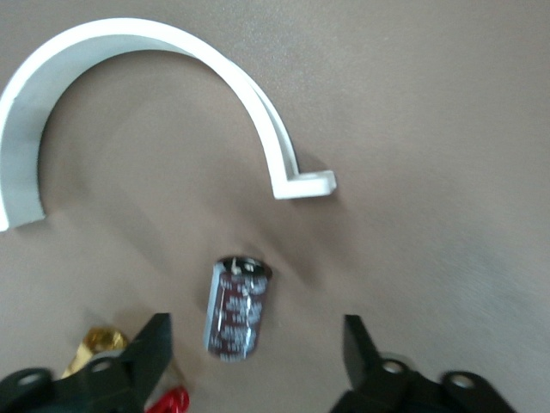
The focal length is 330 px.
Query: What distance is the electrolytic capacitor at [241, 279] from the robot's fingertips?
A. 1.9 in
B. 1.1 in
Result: B. 1.1 in
